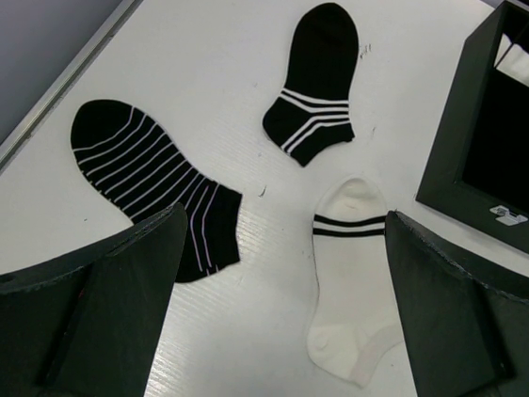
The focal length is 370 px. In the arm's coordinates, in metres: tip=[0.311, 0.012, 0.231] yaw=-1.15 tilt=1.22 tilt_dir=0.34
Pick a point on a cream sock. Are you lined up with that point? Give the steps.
Cream sock: at (349, 289)
Where the gripper would land if lowered vertically: (244, 263)
Gap right in the image ≈ 0.103 m
Gap up in the image ≈ -0.022 m
Image right, in the arm's axes = (cos(yaw), sin(yaw)) = (cos(-1.15), sin(-1.15)) = (0.408, -0.913)
Image up, in the arm's axes = (-sin(yaw), cos(yaw)) = (0.913, 0.408)
Move = gap right × image right + gap up × image up = 0.103 × (0.408, -0.913) + (-0.022) × (0.913, 0.408) = (0.022, -0.103) m
New position = tip + move = (0.311, 0.012) + (0.022, -0.103) = (0.333, -0.091) m
Length of the move = √(0.022² + (-0.103)²) = 0.105 m
Lined up (within 0.02 m)? 0.105 ≥ 0.02, so no
